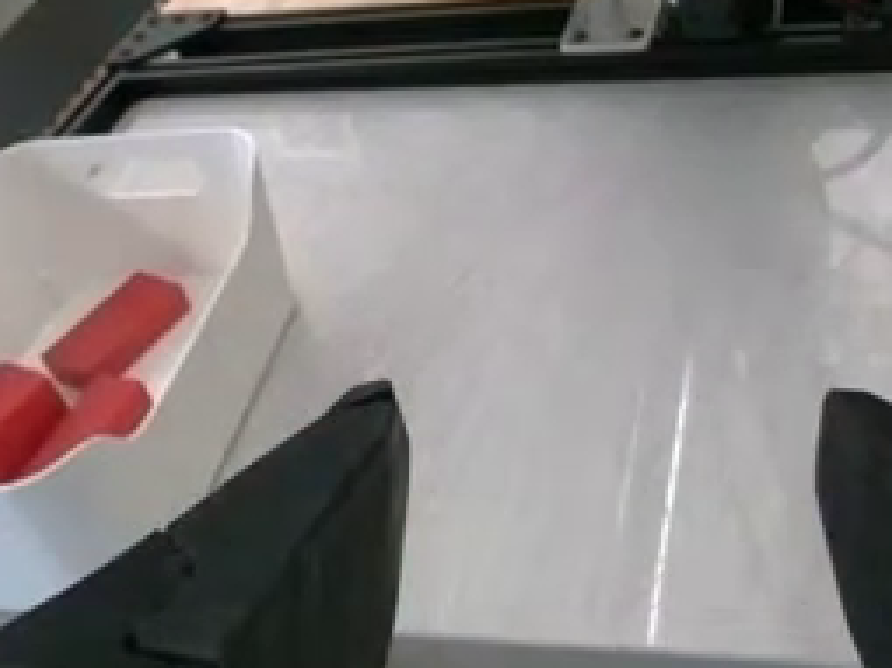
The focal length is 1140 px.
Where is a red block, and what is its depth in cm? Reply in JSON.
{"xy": [127, 327], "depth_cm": 50.0}
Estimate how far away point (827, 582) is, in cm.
36.2
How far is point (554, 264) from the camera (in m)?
0.511
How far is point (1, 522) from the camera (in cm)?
36.7
